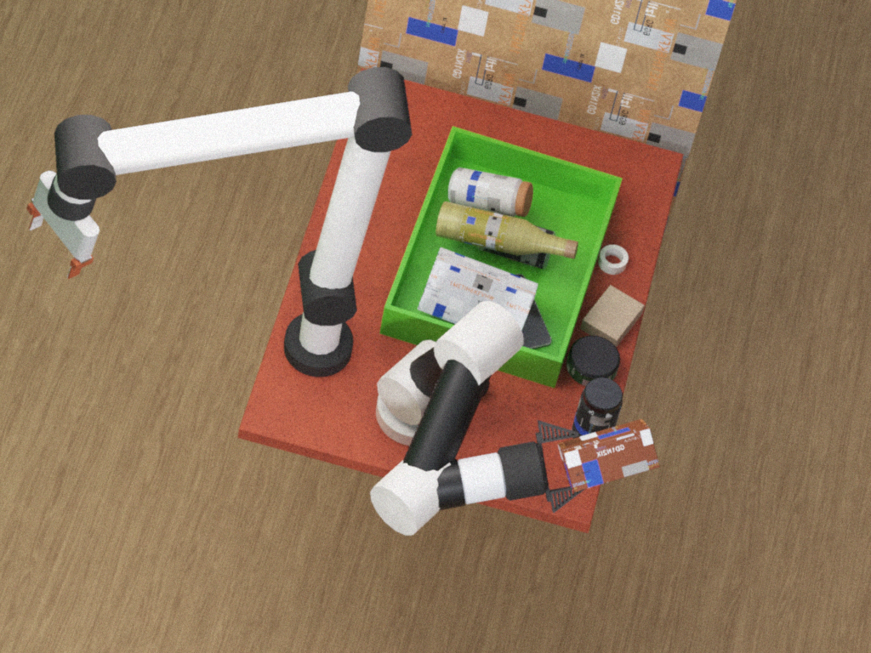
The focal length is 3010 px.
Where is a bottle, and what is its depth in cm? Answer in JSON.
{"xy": [499, 232], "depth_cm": 493.4}
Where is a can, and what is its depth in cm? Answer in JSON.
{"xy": [592, 360], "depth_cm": 491.1}
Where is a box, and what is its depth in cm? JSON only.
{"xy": [608, 455], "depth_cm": 454.0}
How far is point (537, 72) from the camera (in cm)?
518.4
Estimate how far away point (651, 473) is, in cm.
592.3
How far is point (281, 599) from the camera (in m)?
5.66
